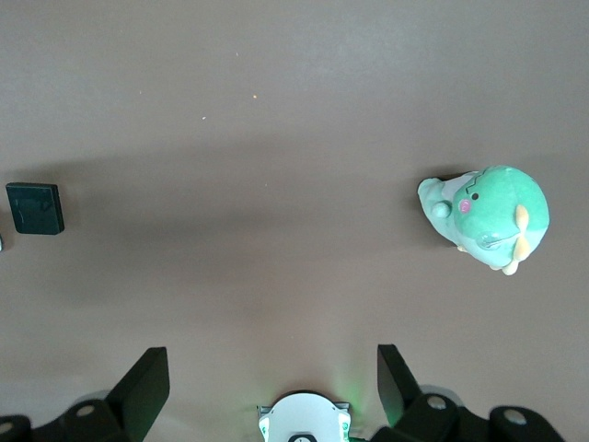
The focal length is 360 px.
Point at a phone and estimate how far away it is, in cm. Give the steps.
Location: (36, 209)
Endpoints: (31, 183), (39, 234)
Size in pixels = sqrt((39 - 31)**2 + (234 - 183)**2) = 52 px
Actual size ~ 8.5 cm
Depth = focal length * actual size / size in pixels = 360 * 8.5 / 52 = 58.8 cm
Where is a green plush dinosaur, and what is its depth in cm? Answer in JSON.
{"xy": [488, 216], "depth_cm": 40.6}
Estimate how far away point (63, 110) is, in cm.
53.1
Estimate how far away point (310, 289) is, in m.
0.631
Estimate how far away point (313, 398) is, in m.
0.702
